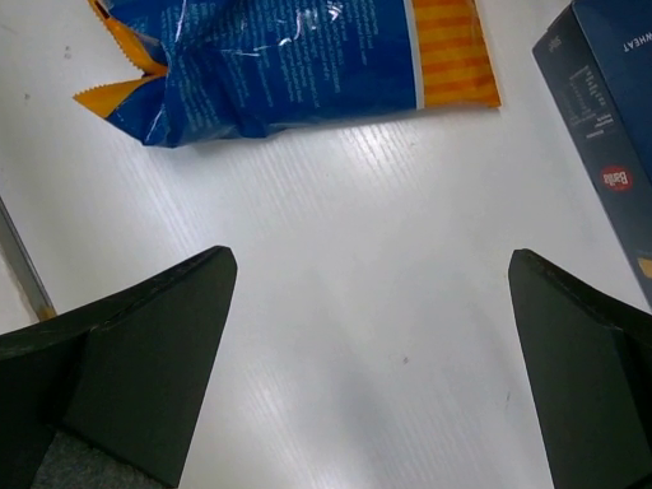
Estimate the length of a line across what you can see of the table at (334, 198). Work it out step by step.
True span ≈ 39.5 cm
Endpoints: (3, 198), (596, 198)
Apparent span = 596 − 3 = 593 px
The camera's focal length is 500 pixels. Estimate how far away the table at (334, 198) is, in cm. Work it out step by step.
Depth = focal length × true span ÷ apparent span = 500 × 39.5 ÷ 593 = 33.3 cm
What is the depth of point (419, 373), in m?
0.327
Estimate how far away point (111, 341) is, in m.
0.085
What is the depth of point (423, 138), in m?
0.330
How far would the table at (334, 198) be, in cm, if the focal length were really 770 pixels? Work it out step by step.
Depth = focal length × true span ÷ apparent span = 770 × 39.5 ÷ 593 = 51.3 cm
